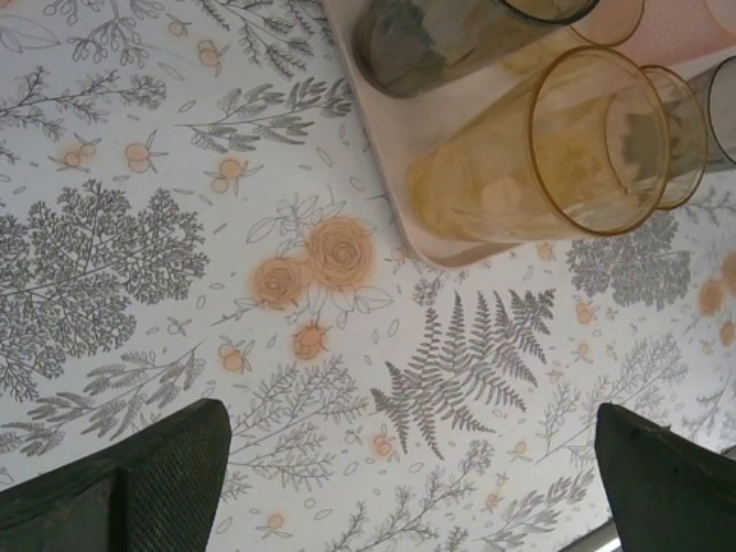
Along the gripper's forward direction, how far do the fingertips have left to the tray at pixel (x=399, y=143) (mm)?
~247 millimetres
